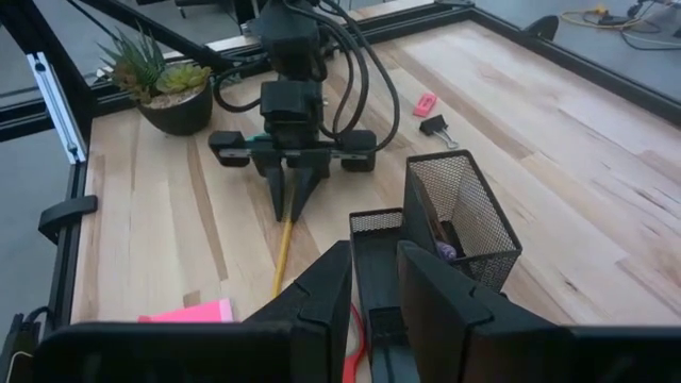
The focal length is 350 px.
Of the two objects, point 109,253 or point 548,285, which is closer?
point 548,285

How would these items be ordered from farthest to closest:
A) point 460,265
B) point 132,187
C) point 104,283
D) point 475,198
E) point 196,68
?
point 196,68, point 132,187, point 104,283, point 475,198, point 460,265

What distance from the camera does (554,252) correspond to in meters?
0.33

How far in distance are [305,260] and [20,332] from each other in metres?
0.23

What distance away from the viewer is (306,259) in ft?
1.12

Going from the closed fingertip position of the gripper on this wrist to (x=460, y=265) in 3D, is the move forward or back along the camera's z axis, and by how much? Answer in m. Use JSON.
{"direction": "forward", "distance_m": 0.115}

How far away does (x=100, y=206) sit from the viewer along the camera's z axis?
40.6cm

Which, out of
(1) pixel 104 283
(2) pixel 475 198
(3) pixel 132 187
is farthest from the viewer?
(3) pixel 132 187

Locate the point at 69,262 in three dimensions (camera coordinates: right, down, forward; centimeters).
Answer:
(-28.2, 7.1, 35.4)

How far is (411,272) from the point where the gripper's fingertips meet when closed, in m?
0.02

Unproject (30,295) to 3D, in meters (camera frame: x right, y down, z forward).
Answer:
(-0.300, 0.098, 0.328)

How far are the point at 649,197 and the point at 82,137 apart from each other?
2.329 feet

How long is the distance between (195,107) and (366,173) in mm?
248

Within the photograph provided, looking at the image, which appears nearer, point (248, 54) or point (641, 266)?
point (641, 266)

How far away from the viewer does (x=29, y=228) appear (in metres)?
0.39

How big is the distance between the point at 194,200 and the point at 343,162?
181 millimetres

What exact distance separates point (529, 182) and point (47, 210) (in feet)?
1.82

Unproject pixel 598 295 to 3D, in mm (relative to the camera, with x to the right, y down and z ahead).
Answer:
(223, 89, 298)

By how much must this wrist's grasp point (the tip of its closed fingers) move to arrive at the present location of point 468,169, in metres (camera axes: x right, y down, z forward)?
(0.094, -0.038, 0.178)

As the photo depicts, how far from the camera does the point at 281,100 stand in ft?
1.10

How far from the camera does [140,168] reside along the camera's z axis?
450 millimetres

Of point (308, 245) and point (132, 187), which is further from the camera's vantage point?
point (132, 187)

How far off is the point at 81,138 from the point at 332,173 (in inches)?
14.10

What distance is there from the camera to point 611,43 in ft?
8.11

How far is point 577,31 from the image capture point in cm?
263.9

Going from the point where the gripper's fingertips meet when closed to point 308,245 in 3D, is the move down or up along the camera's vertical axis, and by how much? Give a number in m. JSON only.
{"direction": "down", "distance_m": 0.034}

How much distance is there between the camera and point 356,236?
0.36m
